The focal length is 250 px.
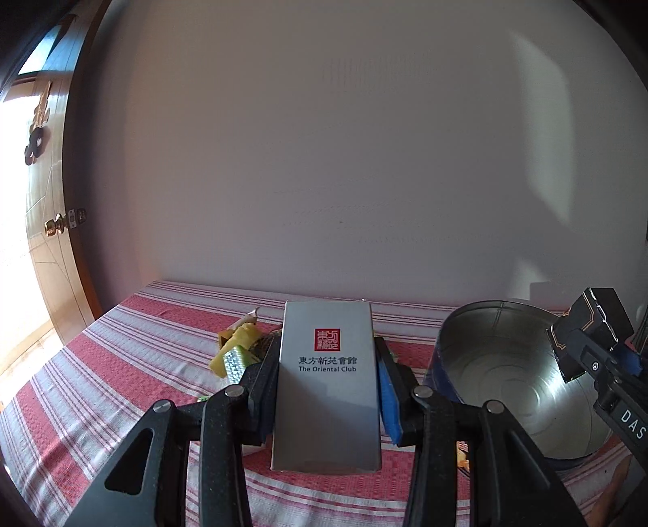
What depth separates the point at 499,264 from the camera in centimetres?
35.7

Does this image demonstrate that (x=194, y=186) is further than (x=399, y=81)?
Yes

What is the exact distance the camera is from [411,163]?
0.331 m

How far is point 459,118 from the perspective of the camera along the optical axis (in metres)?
0.281

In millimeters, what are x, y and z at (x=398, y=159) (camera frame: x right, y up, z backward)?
(110, 177, -333)

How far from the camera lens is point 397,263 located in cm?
40.0

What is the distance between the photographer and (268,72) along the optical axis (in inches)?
12.07

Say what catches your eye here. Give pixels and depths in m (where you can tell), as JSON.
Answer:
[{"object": "red-striped tablecloth", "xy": [101, 385]}, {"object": "wooden door", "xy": [49, 227]}, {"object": "silver box", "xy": [327, 389], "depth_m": 0.081}, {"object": "round metal tin", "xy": [510, 377], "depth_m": 0.228}]

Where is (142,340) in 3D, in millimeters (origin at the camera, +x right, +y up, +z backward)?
(-284, -98, -303)

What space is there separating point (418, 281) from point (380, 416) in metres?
0.355

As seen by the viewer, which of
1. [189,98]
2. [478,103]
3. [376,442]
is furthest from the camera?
[189,98]

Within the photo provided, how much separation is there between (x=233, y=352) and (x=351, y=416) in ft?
0.595

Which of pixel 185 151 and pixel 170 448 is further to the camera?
pixel 185 151

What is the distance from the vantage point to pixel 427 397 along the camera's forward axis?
0.069m

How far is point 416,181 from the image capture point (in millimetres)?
340

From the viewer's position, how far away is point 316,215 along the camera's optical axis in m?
0.397

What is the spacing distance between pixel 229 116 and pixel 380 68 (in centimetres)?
26.8

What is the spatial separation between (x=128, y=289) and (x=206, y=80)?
61.9 cm
